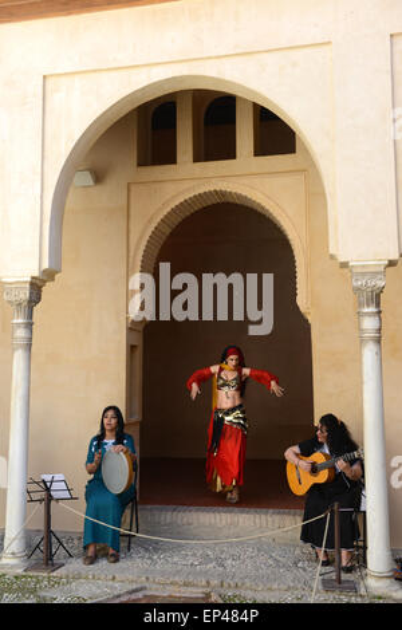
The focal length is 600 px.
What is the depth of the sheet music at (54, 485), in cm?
570.7
